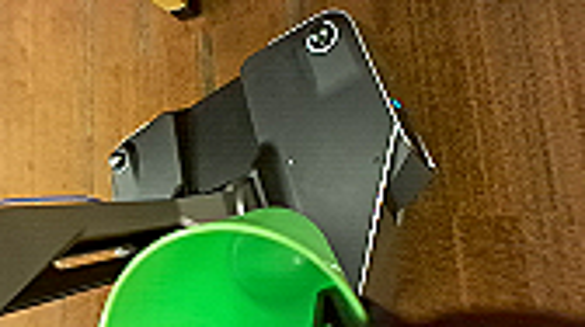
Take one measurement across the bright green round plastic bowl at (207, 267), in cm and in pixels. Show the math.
Real size ≈ 9.0 cm
Opposite edges: (127, 267), (339, 267)
Size in the image = 339 - 127 = 212 px
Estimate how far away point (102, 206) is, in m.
0.293
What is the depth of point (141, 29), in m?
1.153
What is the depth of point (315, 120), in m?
0.507
